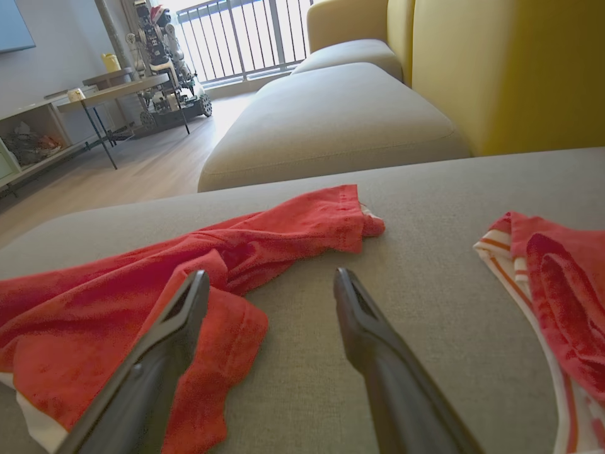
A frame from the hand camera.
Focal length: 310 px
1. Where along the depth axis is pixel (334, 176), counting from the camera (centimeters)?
45.1
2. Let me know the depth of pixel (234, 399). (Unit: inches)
6.9
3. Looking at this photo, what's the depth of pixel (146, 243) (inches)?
13.5
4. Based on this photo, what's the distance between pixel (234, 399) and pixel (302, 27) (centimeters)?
415.1
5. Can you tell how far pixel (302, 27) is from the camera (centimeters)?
362.5
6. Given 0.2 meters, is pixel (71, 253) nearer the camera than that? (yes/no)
no
